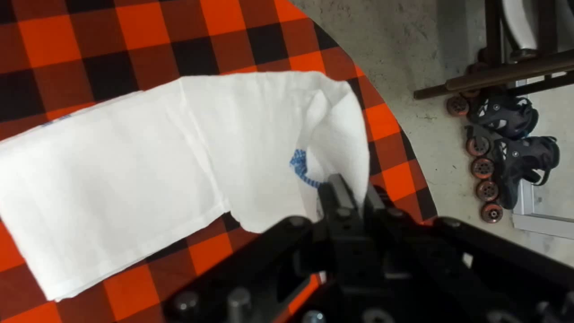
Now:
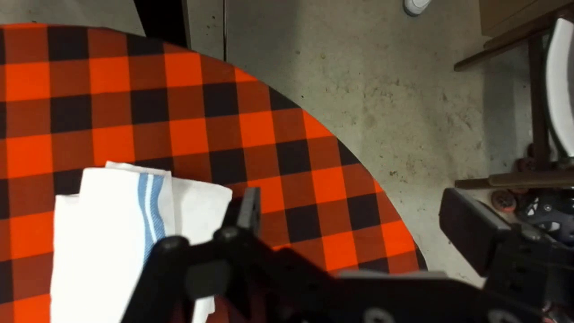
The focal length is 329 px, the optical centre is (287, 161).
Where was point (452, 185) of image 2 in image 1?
[411, 96]
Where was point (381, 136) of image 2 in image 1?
hidden
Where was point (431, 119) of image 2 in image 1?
[388, 31]
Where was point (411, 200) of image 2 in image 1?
hidden
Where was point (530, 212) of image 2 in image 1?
[481, 113]
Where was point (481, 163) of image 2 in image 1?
[437, 72]
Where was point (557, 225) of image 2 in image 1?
[504, 122]
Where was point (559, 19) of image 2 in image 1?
out of view
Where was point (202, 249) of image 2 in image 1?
on the gripper
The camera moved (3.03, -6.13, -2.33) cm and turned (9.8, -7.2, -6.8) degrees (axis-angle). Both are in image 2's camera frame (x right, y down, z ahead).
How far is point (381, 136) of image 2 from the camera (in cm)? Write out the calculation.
Same point in image 1: hidden, so can't triangulate
Depth by eye ≈ 126.4 cm
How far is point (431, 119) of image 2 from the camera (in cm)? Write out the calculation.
Same point in image 1: (388, 31)
Lens distortion: small
Corrected for the turn = (388, 31) rotated by (-9.8, 7.2, 6.8) degrees = (441, 103)
Shift in y = 103 − 119 = -16 px
Pixels from centre = 103 − 161 = -58 px
Depth = (focal length × move down − pixels from centre × move ahead) / shift = (329 × (-6.13) − (-58) × (-2.33)) / (-16) = (-2016.77 − 135.14) / (-16) = -2151.91 / (-16) = 134.5 cm
